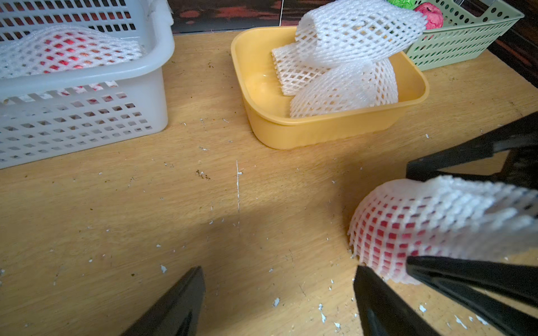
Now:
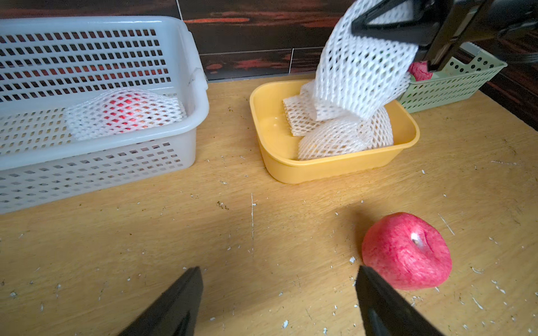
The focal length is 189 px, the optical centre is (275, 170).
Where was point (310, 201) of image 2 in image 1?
[304, 168]
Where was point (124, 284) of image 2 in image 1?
[85, 266]
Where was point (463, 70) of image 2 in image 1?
[474, 25]
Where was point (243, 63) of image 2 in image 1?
[225, 11]
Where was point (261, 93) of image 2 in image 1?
[245, 39]
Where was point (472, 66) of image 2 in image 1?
[485, 19]
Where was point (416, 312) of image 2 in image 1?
on the gripper
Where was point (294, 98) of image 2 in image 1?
[284, 48]
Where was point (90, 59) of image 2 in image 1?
out of view
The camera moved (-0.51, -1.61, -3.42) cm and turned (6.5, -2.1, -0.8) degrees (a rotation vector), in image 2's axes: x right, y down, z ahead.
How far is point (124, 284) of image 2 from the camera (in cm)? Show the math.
Same point in image 1: (85, 266)
Lens distortion: small, but non-square pixels can throw off triangulation
Estimated depth ~ 19.6 cm
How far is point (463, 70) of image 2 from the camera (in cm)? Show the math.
Same point in image 1: (474, 25)
Lens distortion: small, but non-square pixels can throw off triangulation
Estimated depth ~ 45.5 cm
